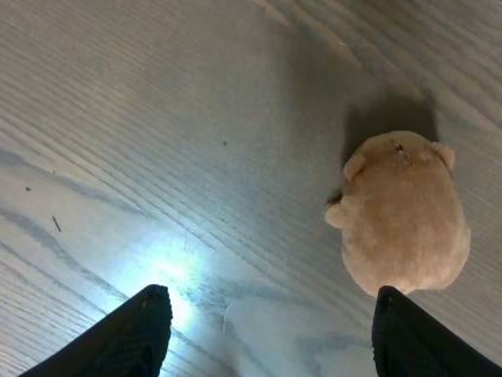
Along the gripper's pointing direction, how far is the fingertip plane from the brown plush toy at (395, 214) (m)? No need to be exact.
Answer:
0.12 m
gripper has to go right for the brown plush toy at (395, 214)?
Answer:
yes
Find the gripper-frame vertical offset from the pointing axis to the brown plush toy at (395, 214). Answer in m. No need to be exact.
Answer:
0.05 m down
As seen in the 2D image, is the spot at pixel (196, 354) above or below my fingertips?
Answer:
below
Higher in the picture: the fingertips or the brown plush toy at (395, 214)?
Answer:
the brown plush toy at (395, 214)
